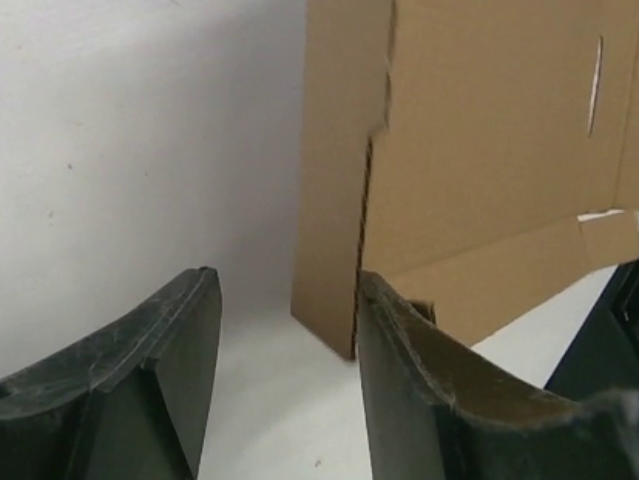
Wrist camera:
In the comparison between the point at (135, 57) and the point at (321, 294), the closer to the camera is the point at (321, 294).
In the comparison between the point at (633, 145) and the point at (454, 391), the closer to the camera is the point at (454, 391).
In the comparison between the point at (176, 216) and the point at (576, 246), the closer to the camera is the point at (176, 216).
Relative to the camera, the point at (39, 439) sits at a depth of 5.1 centimeters.
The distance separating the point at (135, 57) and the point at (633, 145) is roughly 26.6 centimeters.
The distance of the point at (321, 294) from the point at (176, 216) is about 7.6 centimeters.
